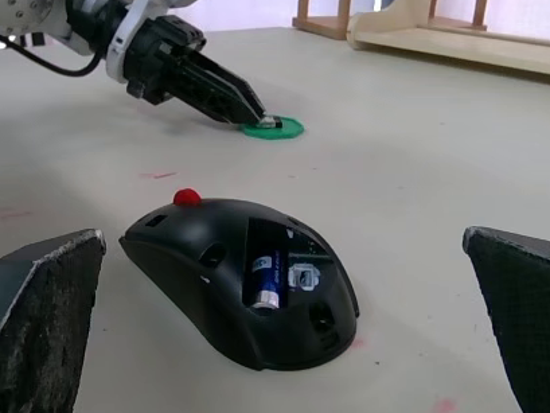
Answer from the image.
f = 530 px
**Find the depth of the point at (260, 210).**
21.7 cm.

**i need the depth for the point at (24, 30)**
38.2 cm.

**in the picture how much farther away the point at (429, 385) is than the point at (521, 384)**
9.7 cm.

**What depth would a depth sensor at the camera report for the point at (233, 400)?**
17.2 cm.

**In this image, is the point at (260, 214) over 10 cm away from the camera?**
Yes.

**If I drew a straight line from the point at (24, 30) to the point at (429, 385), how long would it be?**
36.7 cm.

